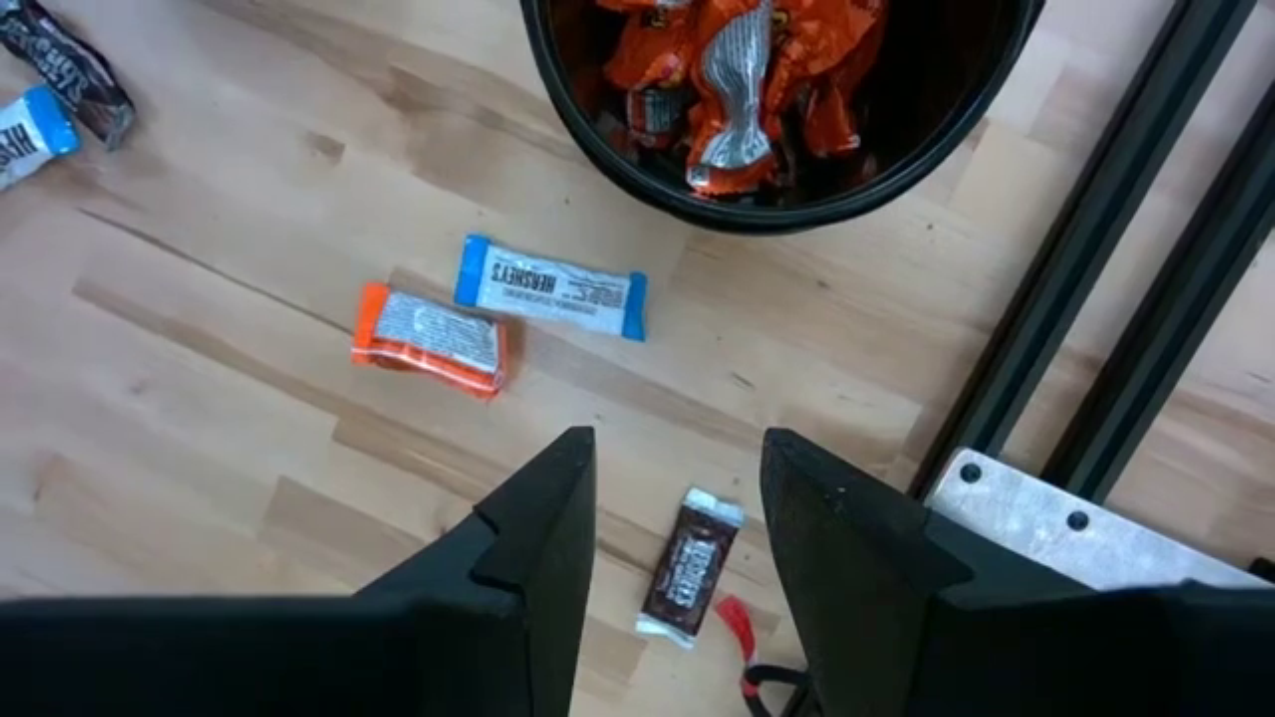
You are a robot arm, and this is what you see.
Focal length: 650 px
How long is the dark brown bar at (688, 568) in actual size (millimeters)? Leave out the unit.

77

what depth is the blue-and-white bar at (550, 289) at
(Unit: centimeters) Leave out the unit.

30.5

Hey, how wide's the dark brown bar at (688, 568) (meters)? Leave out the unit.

0.032

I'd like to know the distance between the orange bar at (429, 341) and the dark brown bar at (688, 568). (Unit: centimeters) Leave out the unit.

17.1

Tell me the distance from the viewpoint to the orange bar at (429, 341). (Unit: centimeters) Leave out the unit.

31.2

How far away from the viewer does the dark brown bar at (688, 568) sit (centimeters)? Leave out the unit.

32.8

